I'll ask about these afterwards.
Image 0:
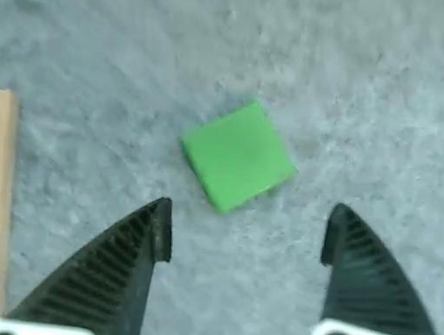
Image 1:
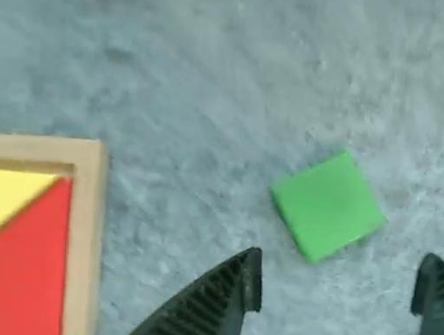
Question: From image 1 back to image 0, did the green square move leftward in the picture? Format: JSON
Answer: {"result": "yes"}

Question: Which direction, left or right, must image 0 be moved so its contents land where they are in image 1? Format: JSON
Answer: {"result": "right"}

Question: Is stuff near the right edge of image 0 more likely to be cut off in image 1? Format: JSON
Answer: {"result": "yes"}

